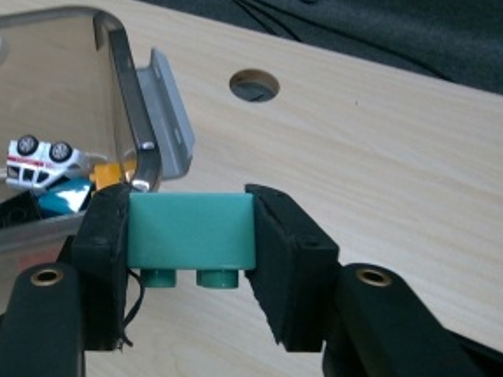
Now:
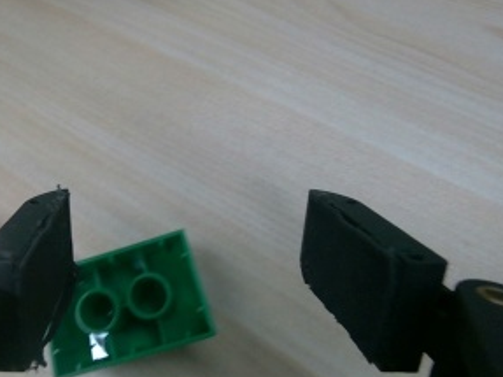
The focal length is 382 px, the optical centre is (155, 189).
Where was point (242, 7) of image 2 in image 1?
[120, 374]
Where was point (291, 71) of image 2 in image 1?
out of view
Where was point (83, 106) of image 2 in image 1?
out of view
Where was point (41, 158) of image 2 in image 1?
out of view
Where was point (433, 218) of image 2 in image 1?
out of view
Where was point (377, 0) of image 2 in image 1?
[209, 370]
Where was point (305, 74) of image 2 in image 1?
out of view
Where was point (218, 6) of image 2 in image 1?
[103, 371]
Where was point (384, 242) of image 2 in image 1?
on the gripper
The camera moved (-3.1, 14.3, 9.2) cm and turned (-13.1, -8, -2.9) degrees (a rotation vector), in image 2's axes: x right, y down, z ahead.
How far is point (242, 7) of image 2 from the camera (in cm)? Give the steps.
Match in image 1: (120, 374)
Lens distortion: small
Without the rotation = (120, 374) rotated by (13.1, 8, 2.9) degrees = (168, 274)
Parallax in y = 274 - 7 = 267 px
Pixels from centre = 274 - 189 = 85 px
Depth = (focal length · move down - pixels from centre · move ahead) / parallax = (382 · 14.3 - 85 · 9.2) / 267 = (5462.6 - 782) / 267 = 4680.6 / 267 = 17.5 cm
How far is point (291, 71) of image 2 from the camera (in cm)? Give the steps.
Match in image 1: out of view, so can't triangulate
Depth by eye ≈ 15.8 cm
